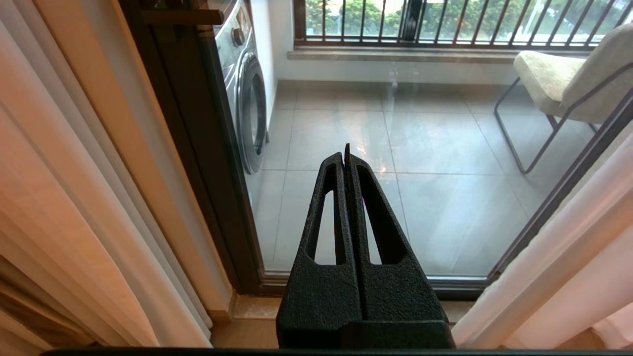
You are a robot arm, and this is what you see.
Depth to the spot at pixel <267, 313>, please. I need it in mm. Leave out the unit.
1141
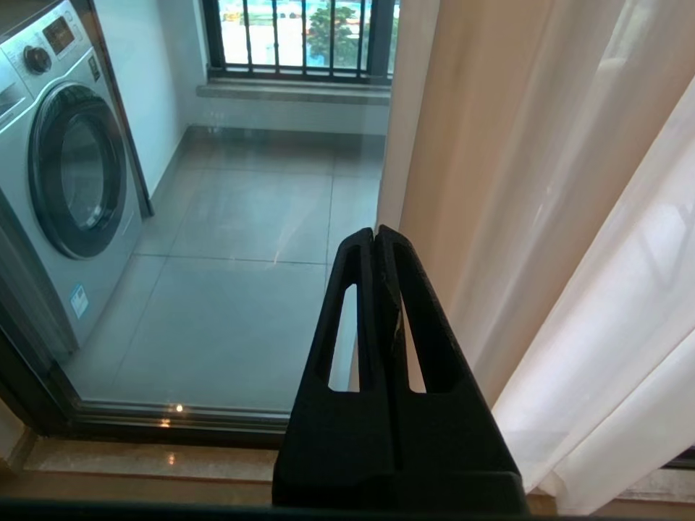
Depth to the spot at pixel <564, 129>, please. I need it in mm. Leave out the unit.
493
